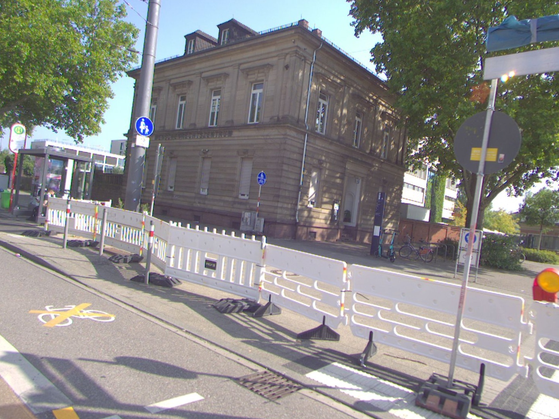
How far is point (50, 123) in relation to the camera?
119 ft

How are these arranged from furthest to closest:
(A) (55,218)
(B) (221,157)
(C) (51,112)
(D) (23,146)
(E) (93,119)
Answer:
(E) (93,119), (C) (51,112), (B) (221,157), (D) (23,146), (A) (55,218)

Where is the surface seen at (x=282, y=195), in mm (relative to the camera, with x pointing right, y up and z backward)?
(164, 664, -19440)

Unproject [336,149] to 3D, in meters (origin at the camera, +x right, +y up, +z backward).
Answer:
(3.18, 3.24, -22.28)

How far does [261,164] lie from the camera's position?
2030cm

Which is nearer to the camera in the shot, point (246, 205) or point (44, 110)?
point (246, 205)

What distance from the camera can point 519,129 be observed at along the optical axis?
360 centimetres

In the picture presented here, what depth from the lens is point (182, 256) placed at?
23.3 ft

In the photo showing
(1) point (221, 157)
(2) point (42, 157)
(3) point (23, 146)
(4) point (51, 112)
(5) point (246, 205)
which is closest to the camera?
(2) point (42, 157)

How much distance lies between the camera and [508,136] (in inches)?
144

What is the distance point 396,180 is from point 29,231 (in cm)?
2222

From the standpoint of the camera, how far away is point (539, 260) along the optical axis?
31440mm

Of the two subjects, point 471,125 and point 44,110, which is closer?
point 471,125

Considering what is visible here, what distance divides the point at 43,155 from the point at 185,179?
1038 centimetres

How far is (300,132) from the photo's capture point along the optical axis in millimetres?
19922

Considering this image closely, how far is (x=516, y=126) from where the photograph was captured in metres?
3.63

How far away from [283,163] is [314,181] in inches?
117

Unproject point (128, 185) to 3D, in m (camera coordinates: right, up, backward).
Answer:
(-10.84, 1.68, -29.43)

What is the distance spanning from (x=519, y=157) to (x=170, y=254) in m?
5.82

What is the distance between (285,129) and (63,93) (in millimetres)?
17388

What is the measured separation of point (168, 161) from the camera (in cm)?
2633

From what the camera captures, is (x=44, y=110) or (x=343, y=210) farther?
(x=44, y=110)

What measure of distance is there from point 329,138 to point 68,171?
12.5m
